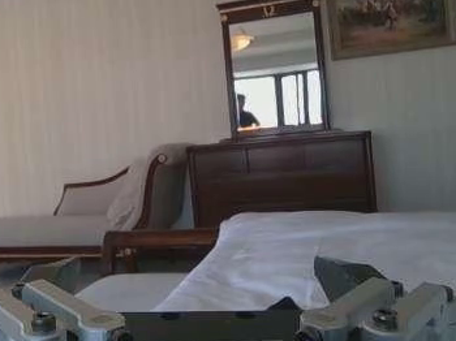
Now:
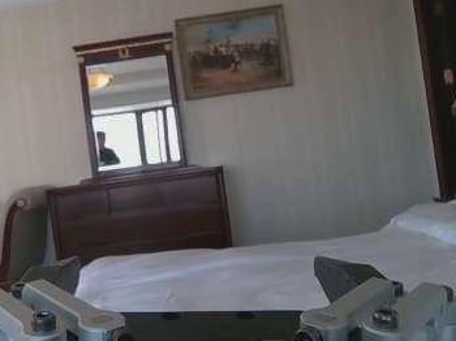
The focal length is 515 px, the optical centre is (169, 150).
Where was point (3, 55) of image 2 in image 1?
[148, 14]
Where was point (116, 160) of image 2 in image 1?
[256, 123]
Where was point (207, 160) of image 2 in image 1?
[353, 124]
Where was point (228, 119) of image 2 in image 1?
[379, 80]
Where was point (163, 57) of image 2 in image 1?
[310, 15]
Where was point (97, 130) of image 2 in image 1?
[237, 92]
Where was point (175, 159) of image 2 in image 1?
[318, 122]
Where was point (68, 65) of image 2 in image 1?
[211, 24]
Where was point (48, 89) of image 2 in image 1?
[191, 48]
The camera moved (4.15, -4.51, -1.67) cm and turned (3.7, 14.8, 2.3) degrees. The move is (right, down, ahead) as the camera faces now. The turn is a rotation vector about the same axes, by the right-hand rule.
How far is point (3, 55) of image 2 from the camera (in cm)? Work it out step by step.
In image 1: (148, 14)
Lens distortion: small
With the camera's turn undone = (148, 14) rotated by (-3.7, -14.8, -2.3) degrees = (7, 47)
Disparity in y = 47 − 55 = -8 px, too small to triangulate
Depth by eye ≈ 383.3 cm
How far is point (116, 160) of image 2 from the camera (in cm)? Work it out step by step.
In image 1: (256, 123)
Lens distortion: small
With the camera's turn undone = (256, 123) rotated by (-3.7, -14.8, -2.3) degrees = (122, 156)
Disparity in x = 122 − 116 = 6 px, too small to triangulate
Depth by eye ≈ 375.4 cm
